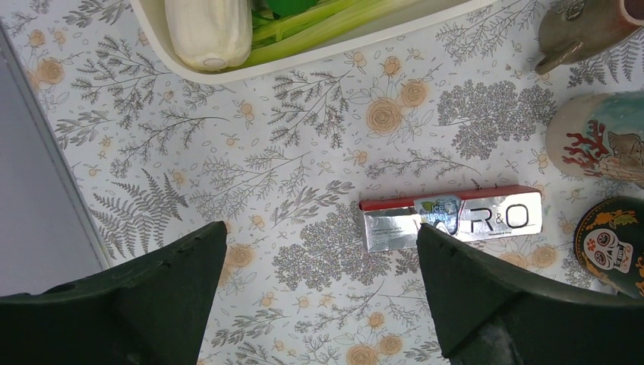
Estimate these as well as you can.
Operator: Work out whether pixel (534, 266) or pixel (131, 275) is the more distant one.
Robot: pixel (534, 266)
Operator: So how far away from us is pixel (132, 321) in this picture (mm)?
Robot: 77 mm
Operator: How far is pixel (22, 163) from where the picture was taken (mm)?
Robot: 395 mm
